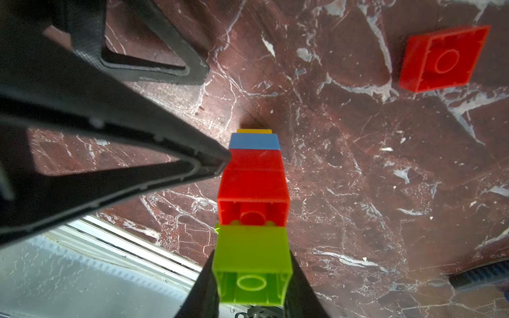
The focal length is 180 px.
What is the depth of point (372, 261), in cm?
26.9
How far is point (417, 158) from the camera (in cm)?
17.7
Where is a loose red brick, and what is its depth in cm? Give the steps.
Location: (443, 58)
Endpoints: (440, 30), (449, 87)
Apparent size = sqrt((449 - 440)**2 + (87 - 30)**2) = 58 px
Physical size ~ 3.6 cm
Distance = focal length * physical size / apparent size = 180 * 3.6 / 58 = 11.2 cm
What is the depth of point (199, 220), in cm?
24.2
